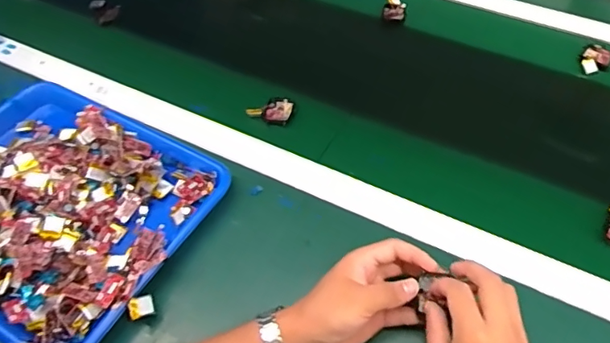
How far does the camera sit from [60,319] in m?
0.467

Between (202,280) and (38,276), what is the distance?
15.1cm

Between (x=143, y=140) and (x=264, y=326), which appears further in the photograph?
(x=143, y=140)

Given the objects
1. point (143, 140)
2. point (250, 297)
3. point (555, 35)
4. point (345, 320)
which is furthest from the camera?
point (555, 35)

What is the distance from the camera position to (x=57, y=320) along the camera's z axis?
47.0 centimetres

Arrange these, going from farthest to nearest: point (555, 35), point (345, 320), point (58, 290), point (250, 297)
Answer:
point (555, 35), point (250, 297), point (58, 290), point (345, 320)

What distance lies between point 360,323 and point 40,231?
1.085 feet

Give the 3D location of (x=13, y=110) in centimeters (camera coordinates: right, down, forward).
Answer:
(-36.1, -7.9, 66.0)

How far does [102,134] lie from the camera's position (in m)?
0.607

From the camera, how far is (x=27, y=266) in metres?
0.514

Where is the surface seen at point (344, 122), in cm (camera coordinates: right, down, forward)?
(5.3, -6.4, 62.8)

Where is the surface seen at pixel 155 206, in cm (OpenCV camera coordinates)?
(-16.2, 3.7, 57.4)

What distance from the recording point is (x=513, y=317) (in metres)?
0.366

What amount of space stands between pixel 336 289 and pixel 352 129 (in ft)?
0.849

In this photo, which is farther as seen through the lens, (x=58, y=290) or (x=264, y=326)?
(x=58, y=290)

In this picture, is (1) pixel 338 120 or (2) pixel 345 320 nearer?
(2) pixel 345 320

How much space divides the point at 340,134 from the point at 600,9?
0.529 meters

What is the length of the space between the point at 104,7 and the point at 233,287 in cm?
51.7

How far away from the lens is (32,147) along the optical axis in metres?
0.592

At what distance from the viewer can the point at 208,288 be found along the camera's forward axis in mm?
536

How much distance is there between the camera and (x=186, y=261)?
52.4 centimetres

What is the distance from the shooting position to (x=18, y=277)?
512 millimetres

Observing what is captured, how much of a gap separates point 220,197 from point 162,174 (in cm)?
8.4
